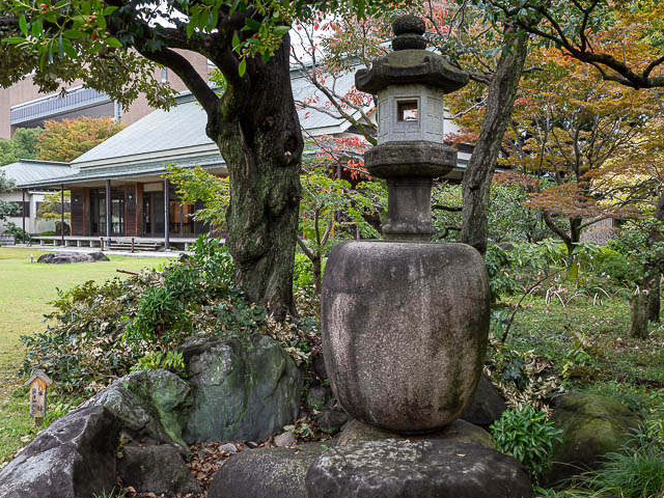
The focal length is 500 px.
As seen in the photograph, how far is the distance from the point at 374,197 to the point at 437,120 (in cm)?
384

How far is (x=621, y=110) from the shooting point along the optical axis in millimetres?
9934

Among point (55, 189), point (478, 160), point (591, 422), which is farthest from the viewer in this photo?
point (55, 189)

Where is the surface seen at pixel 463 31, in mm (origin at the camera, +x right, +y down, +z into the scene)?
(2023, -3353, 7734)

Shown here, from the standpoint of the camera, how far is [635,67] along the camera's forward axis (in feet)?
27.5

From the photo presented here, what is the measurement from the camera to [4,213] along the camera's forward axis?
2751 centimetres

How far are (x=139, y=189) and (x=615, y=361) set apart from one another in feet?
71.7

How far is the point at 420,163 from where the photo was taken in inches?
146

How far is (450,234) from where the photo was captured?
8.34m

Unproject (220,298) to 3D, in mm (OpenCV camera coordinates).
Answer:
(-1183, 522, 5312)

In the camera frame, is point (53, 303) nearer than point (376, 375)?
No

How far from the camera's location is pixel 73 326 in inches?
229

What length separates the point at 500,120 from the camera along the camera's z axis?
5.33 metres

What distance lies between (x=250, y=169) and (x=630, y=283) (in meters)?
4.97

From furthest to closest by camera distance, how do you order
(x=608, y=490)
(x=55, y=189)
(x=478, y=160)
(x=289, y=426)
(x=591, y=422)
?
1. (x=55, y=189)
2. (x=478, y=160)
3. (x=289, y=426)
4. (x=591, y=422)
5. (x=608, y=490)

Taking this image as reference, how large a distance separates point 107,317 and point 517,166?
973cm

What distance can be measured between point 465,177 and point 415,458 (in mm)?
3406

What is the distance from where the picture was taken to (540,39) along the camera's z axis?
5688mm

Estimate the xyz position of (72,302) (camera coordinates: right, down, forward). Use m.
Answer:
(-3.33, 0.68, 6.38)

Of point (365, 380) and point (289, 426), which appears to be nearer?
point (365, 380)

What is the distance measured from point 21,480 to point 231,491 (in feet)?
3.97

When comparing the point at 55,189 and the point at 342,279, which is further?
the point at 55,189

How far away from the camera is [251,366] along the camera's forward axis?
4.53 metres
